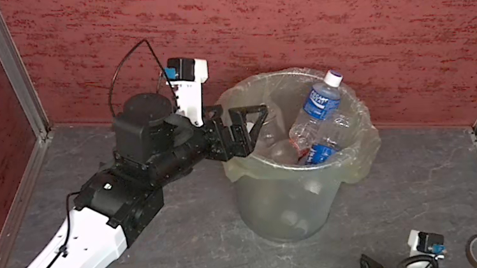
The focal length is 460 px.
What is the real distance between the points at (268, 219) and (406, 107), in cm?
52.4
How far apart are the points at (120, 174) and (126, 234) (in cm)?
8.2
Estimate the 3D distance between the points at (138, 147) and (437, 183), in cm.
85.1
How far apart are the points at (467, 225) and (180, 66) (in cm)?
78.5
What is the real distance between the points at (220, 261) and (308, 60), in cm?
51.1
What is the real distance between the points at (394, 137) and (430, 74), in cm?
18.2
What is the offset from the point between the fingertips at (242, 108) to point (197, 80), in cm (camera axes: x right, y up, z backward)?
-6.0, 2.6, 8.8
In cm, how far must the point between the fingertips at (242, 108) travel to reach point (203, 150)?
11.6
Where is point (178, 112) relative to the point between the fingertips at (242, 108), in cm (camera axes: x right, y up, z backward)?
-8.5, -1.7, 8.7
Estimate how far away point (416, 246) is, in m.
0.726
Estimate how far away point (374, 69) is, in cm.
111.8
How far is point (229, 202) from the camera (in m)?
1.088
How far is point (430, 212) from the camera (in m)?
1.072
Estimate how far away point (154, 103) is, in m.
0.547
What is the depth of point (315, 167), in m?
0.783
